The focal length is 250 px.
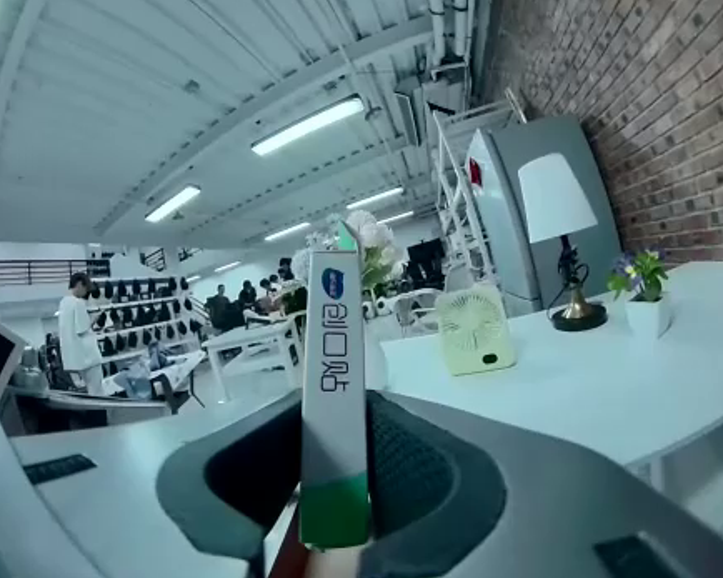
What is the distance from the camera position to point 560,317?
20.49 inches

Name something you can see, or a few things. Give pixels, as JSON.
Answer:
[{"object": "box", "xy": [335, 383]}]

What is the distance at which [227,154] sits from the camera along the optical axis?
262.9cm

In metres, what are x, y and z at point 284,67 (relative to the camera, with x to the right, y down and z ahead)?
(-0.626, -1.907, 1.649)

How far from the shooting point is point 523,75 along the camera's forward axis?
3.916 feet

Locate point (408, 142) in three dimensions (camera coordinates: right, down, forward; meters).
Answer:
(0.669, -1.945, 3.062)

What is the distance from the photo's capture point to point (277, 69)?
164.6 centimetres

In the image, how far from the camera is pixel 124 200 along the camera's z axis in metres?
2.618

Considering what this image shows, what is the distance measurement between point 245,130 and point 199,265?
3012 mm

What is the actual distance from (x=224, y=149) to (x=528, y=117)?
308.4cm

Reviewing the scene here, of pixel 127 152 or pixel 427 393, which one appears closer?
pixel 427 393

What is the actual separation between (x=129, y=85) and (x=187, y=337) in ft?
13.505

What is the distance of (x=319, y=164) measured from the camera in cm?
359.6

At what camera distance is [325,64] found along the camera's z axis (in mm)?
1651

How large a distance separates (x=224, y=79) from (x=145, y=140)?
3.816 ft

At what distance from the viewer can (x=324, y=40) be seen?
1.479 meters

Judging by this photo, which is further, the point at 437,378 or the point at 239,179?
the point at 239,179
